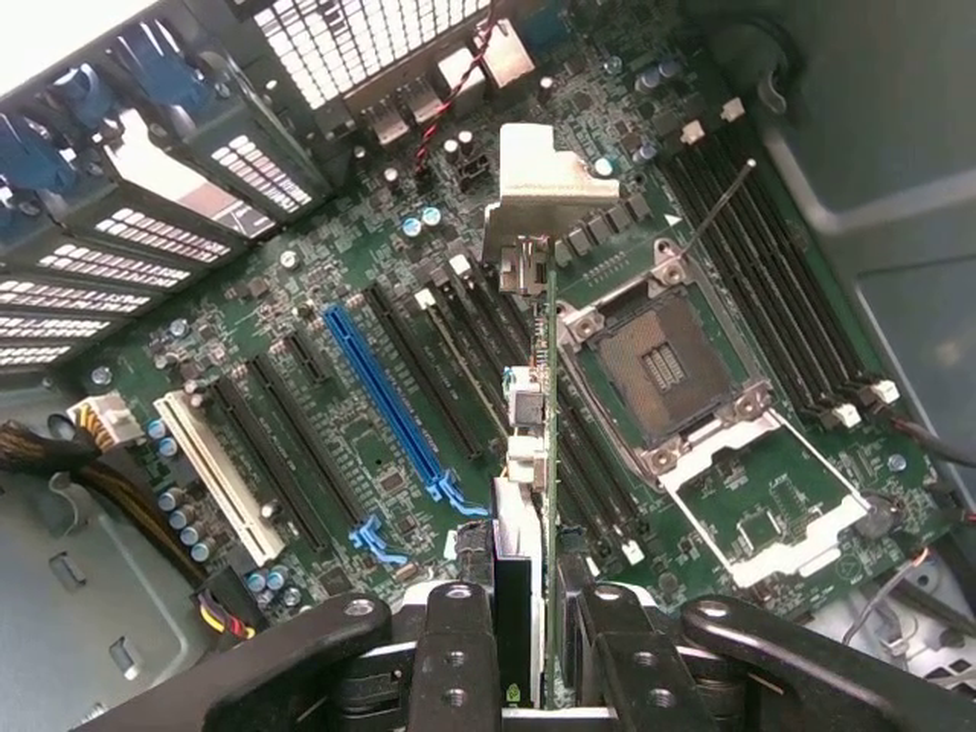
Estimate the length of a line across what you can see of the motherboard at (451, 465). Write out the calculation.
Actual size ≈ 30.4 cm
Opposite edges: (253, 592), (809, 239)
Size in pixels = sqrt((809 - 253)^2 + (592 - 239)^2) = 659 px
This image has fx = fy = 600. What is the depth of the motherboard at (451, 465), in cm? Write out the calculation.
Depth = focal length * actual size / size in pixels = 600 * 30.4 / 659 = 27.7 cm
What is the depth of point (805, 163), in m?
0.263
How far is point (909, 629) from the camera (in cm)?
30.9
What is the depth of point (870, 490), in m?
0.284
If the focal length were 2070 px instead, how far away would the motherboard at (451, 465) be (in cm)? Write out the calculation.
Depth = focal length * actual size / size in pixels = 2070 * 30.4 / 659 = 95.5 cm
